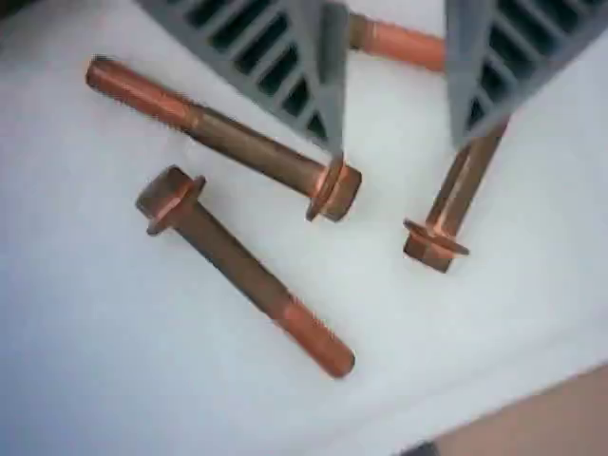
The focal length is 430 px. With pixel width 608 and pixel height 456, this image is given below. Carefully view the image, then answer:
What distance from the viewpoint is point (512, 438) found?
0.228 metres

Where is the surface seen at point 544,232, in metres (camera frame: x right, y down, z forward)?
(0.128, 0.005, 0.222)

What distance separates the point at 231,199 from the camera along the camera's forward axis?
0.230m

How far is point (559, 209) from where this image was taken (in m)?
0.221

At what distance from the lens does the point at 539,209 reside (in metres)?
0.222

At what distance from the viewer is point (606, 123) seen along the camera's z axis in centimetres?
21.9

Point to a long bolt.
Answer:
(218, 134)

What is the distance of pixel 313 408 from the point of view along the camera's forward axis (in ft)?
0.732

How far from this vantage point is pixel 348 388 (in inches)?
8.77

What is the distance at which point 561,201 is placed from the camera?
8.71 inches
